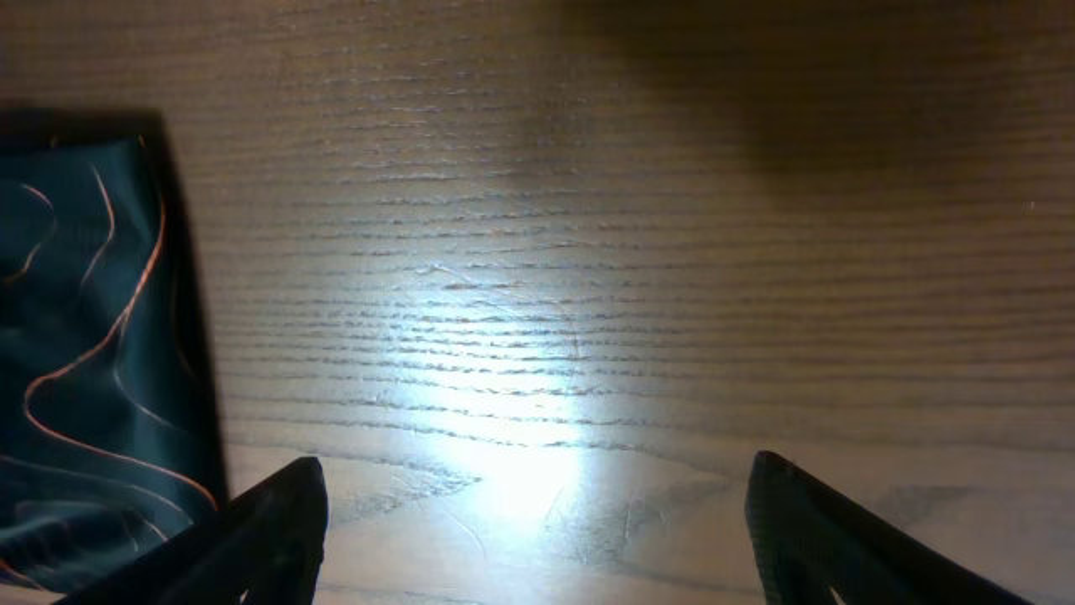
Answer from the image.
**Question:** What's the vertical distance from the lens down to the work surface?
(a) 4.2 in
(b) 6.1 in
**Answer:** b

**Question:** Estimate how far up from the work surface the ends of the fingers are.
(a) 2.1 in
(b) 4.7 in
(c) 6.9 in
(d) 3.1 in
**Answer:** d

